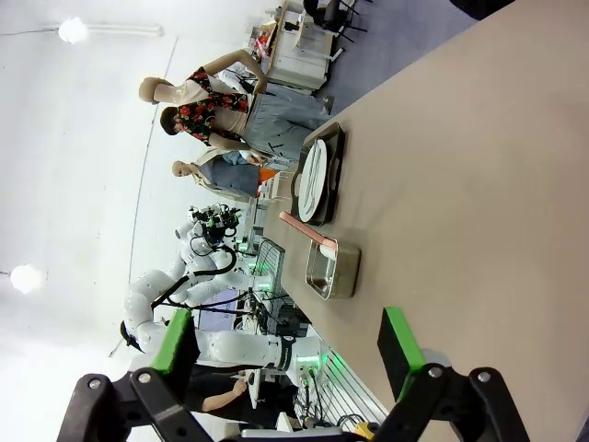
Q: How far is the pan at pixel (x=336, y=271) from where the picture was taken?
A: ~24.7 inches
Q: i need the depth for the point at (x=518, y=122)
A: ~12.0 inches
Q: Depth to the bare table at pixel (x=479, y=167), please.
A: ~14.6 inches
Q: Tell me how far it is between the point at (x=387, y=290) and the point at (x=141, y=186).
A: ~180.7 inches
